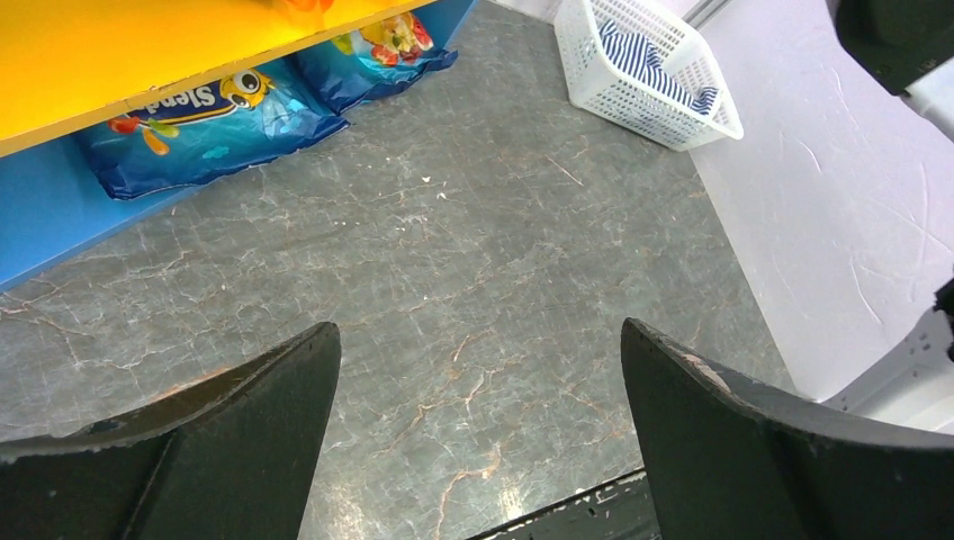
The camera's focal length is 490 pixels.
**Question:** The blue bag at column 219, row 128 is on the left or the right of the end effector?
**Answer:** left

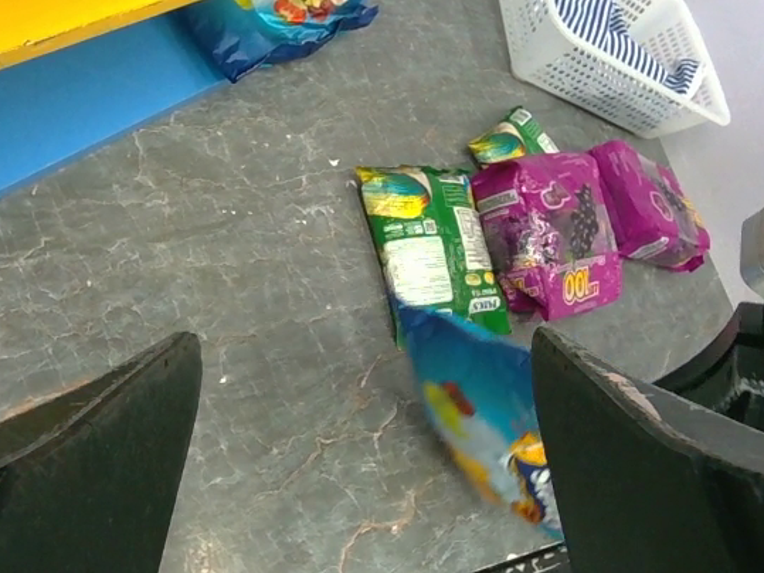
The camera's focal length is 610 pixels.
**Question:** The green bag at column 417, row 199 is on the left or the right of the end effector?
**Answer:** right

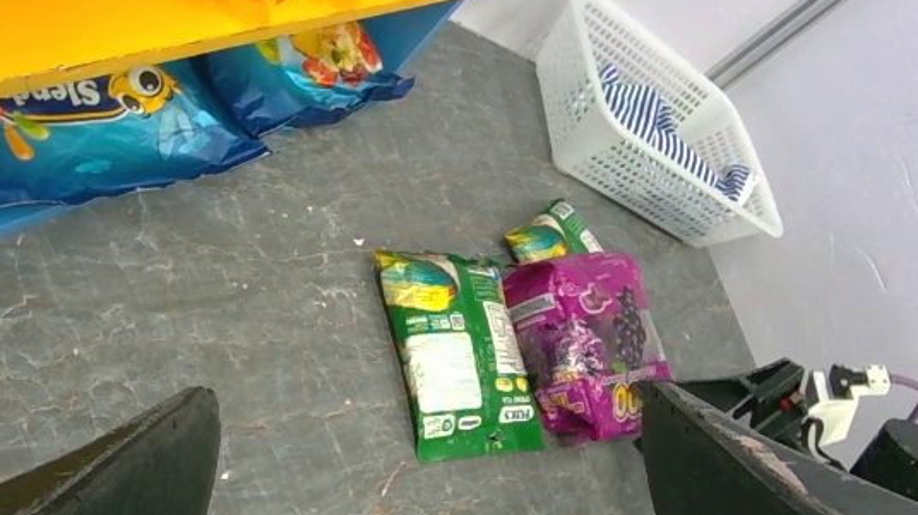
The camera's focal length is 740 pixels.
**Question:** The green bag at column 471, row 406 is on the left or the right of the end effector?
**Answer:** right

